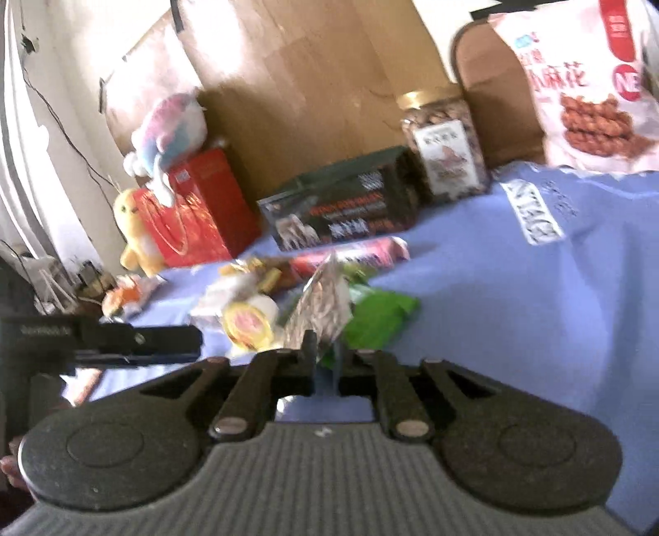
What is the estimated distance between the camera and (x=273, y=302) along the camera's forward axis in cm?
28.7

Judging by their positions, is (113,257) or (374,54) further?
(113,257)

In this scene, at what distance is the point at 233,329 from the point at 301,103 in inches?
15.02

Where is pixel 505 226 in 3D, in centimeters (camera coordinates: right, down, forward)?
(17.8, -3.6, 25.8)

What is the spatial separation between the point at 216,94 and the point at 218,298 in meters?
0.409

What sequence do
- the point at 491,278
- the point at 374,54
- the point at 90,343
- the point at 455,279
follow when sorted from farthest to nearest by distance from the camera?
1. the point at 374,54
2. the point at 455,279
3. the point at 491,278
4. the point at 90,343

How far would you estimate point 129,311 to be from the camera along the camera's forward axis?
1.567 feet

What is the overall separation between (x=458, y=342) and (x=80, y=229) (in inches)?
36.38

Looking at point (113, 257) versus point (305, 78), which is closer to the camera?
point (305, 78)

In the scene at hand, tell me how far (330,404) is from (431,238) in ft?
0.674

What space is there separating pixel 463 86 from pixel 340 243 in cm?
29.3

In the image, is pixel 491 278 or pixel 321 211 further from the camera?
pixel 321 211

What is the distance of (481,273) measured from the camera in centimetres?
21.6

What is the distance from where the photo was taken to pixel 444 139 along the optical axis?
1.090 ft

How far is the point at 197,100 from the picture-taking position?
18.85 inches

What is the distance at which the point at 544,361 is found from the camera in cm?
12.8

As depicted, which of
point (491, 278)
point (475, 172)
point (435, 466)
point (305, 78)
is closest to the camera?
point (435, 466)

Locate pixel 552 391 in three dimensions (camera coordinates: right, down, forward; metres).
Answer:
(0.116, 0.064, 0.112)

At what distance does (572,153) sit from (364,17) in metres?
0.348

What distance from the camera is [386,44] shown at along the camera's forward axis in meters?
0.361

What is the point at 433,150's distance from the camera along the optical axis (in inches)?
13.57

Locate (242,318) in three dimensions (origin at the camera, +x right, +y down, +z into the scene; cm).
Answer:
(-6.8, 4.7, 25.6)

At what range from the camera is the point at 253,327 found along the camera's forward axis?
0.255 m
